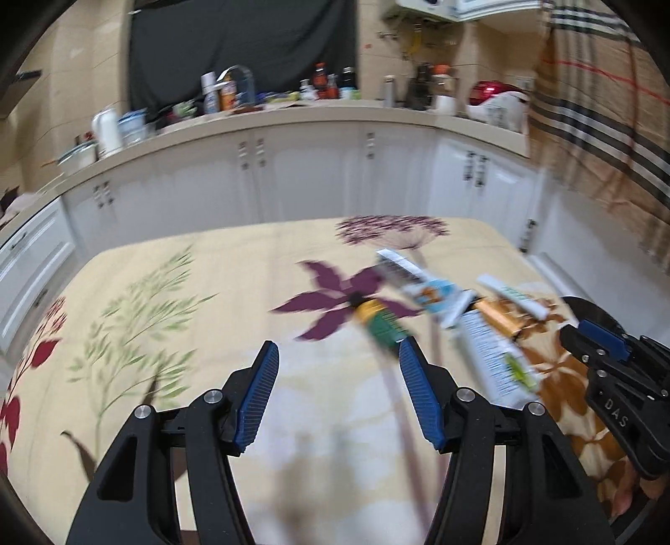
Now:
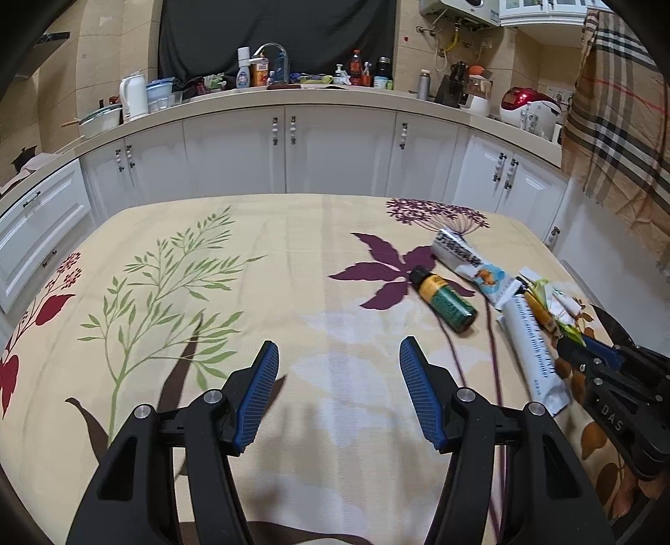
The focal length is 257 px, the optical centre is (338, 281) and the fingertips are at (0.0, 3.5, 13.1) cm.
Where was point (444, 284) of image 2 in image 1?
[383, 308]
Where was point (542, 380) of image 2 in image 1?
[502, 399]
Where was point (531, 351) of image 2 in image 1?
[488, 371]
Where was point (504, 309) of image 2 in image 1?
[457, 325]
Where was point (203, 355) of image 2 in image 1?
[164, 391]
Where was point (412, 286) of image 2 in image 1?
[351, 313]
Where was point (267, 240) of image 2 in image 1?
[220, 277]
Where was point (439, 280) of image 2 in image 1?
[378, 304]
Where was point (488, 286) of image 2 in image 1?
[434, 304]
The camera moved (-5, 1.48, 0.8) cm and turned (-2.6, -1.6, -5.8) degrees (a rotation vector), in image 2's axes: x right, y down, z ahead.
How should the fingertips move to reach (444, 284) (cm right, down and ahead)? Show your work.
Same point in image 1: (383, 308)
Lens distortion: too large to triangulate
Depth by eye ≈ 20.1 cm
Right of the camera ≈ 8.8 cm
Down from the camera ≈ 0.2 cm
From the fingertips = (right, down, depth) - fingertips = (8.8, 0.2, 20.1) - (0.0, 3.5, 13.1) = (8.8, -3.3, 7.0) cm
Is that point where the fingertips would close? no
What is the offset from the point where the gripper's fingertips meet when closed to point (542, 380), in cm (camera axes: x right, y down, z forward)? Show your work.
Same point in image 1: (502, 399)
Lens distortion: too large to triangulate
Depth by eye ≈ 13.8 cm
Right of the camera ≈ 15.6 cm
Down from the camera ≈ 7.6 cm
From the fingertips = (right, down, depth) - fingertips = (15.6, 7.6, 13.8) - (0.0, 3.5, 13.1) = (15.6, 4.1, 0.7) cm
Is that point where the fingertips would close? no
